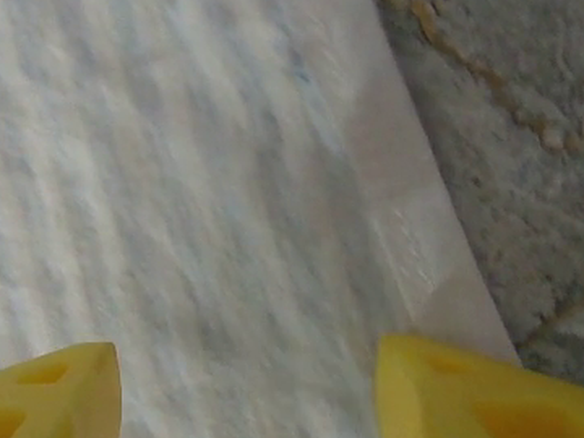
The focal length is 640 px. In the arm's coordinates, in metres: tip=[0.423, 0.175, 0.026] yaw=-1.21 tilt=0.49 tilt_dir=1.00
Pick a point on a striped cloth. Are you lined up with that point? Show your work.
Striped cloth: pixel (67, 88)
Where the gripper would land: (265, 344)
Gap right in the picture ≈ -0.034 m
Gap up in the picture ≈ 0.042 m
Picture right, in the arm's axes = (cos(yaw), sin(yaw)) = (cos(-1.21), sin(-1.21)) = (0.353, -0.936)
Picture up, in the arm's axes = (-sin(yaw), cos(yaw)) = (0.936, 0.353)
Move = gap right × picture right + gap up × picture up = -0.034 × (0.353, -0.936) + 0.042 × (0.936, 0.353) = (0.027, 0.047) m
Target = tip + move = (0.423, 0.175) + (0.027, 0.047) = (0.450, 0.222) m
Distance to move = √(0.027² + 0.047²) = 0.054 m
Lined up (within 0.02 m)? 0.054 ≥ 0.02, so no
